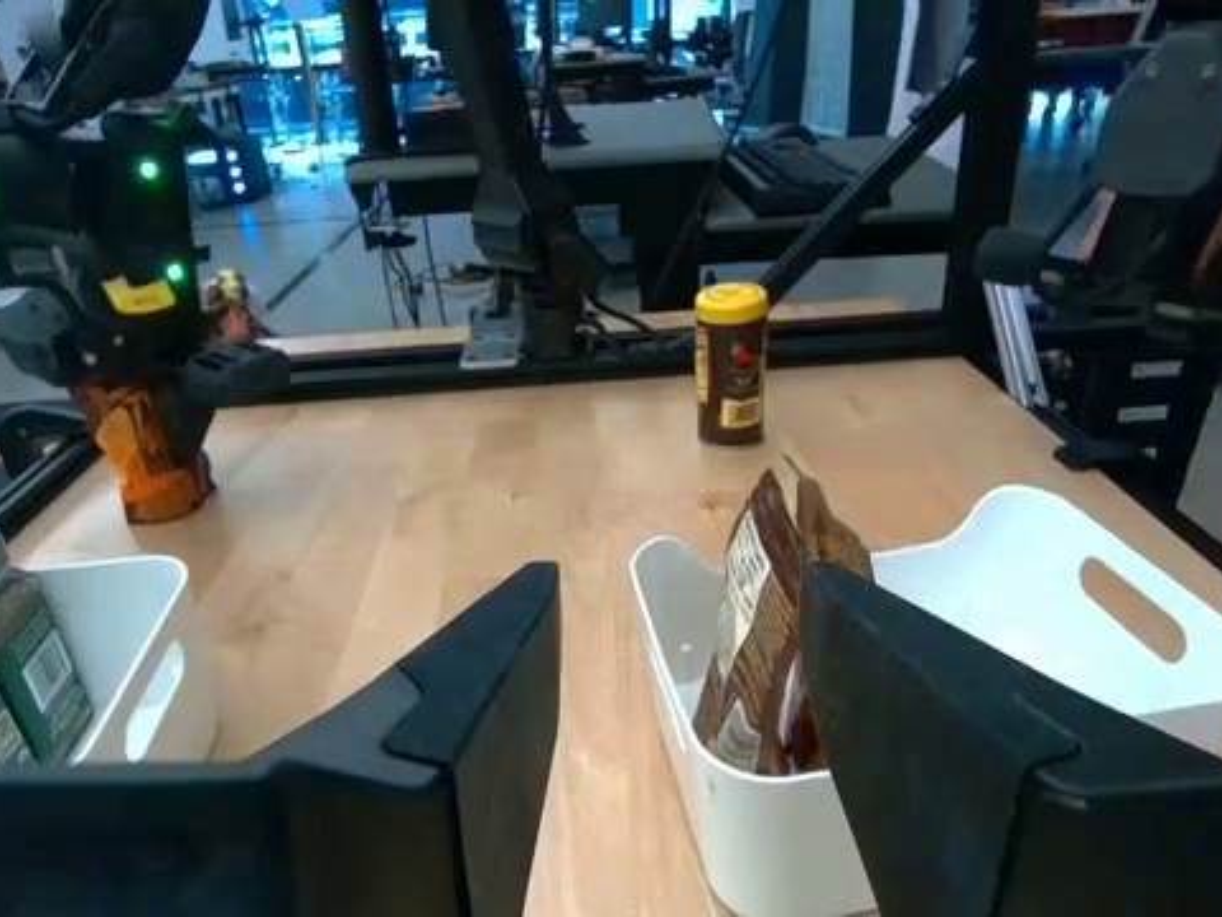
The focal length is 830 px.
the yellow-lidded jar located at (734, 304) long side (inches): 4.4
